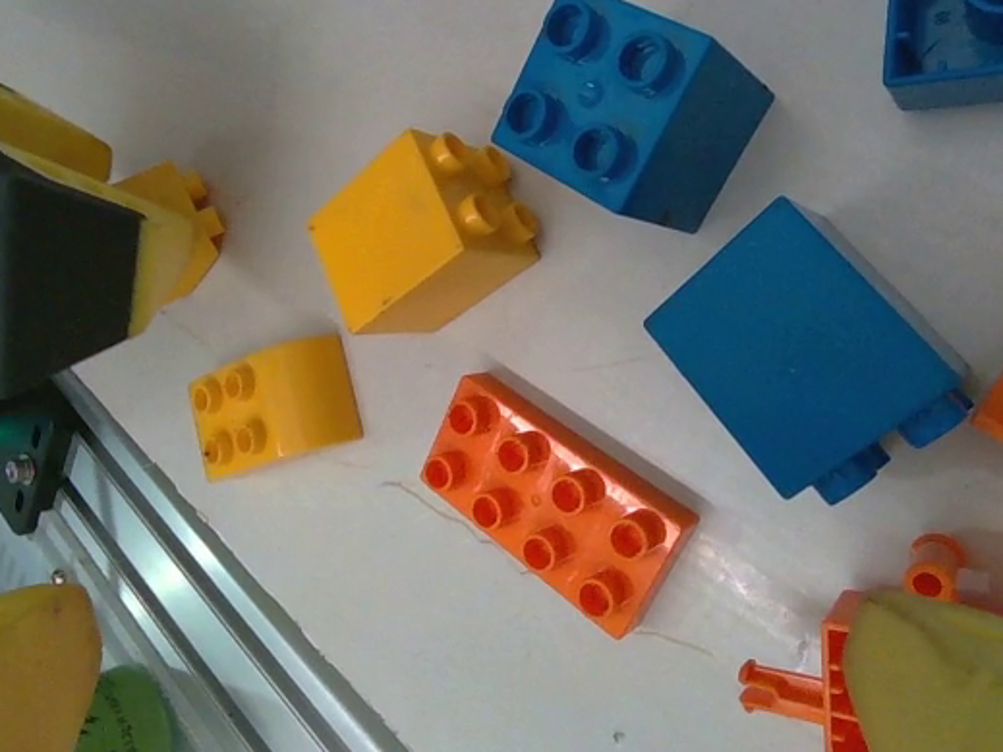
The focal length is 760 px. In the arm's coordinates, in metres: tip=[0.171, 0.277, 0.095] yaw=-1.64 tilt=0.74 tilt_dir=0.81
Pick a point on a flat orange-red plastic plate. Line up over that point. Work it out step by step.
Flat orange-red plastic plate: pixel (559, 499)
Going straight down, the gripper lands at: (694, 507)
Offset right in the picture ≈ -0.027 m
Offset up in the picture ≈ 0.000 m
Picture right, in the arm's axes = (cos(yaw), sin(yaw)) = (cos(-1.64), sin(-1.64)) = (-0.069, -0.998)
Picture up, in the arm's axes = (-sin(yaw), cos(yaw)) = (0.998, -0.069)
Move = offset right * picture right + offset up * picture up = -0.027 * (-0.069, -0.998) + 0.000 * (0.998, -0.069) = (0.002, 0.027) m
Goal = tip + move = (0.171, 0.277) + (0.002, 0.027) = (0.173, 0.304) m
Length of the move = sqrt(0.002^2 + 0.027^2) = 0.027 m
Lined up already (within 0.02 m)? 0.027 >= 0.02, so no
